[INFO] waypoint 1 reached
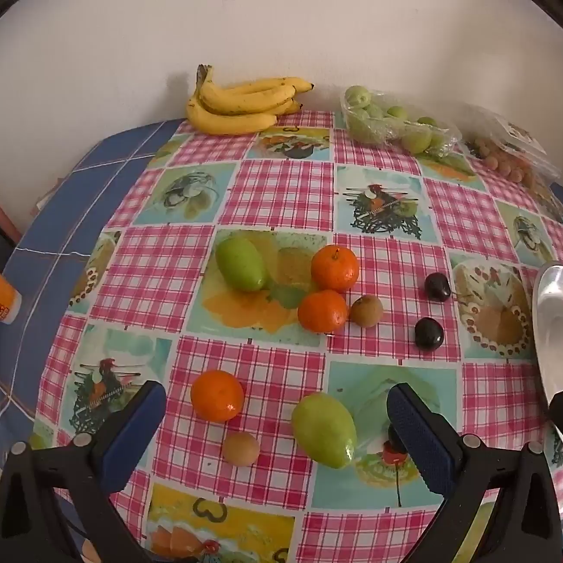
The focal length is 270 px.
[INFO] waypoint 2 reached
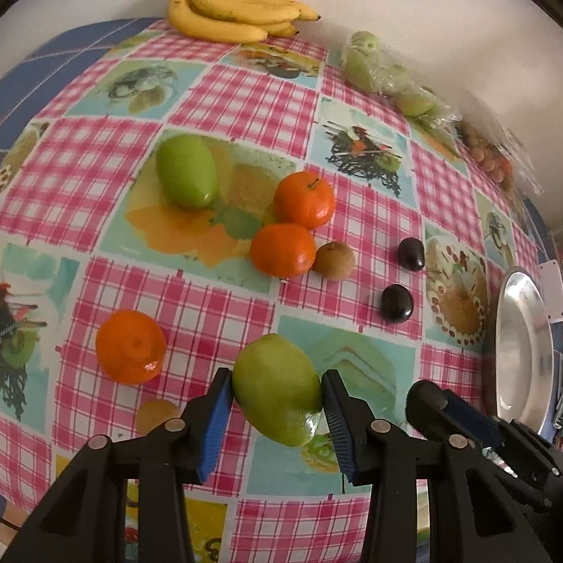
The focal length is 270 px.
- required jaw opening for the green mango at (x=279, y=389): 37 millimetres
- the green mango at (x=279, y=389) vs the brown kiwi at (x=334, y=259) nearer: the green mango
